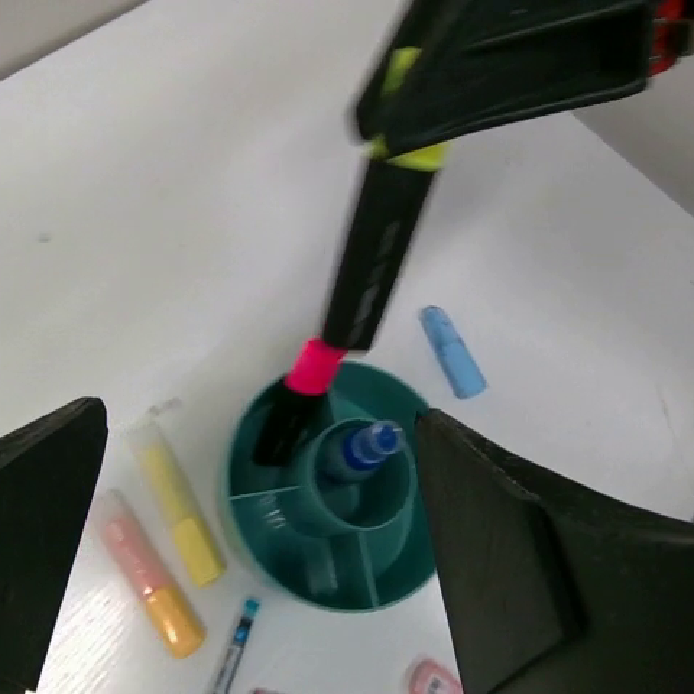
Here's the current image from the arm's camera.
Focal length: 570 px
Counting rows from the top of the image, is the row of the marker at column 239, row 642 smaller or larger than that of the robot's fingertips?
larger
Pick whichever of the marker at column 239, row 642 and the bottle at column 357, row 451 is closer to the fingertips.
the bottle
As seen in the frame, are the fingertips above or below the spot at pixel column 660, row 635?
above
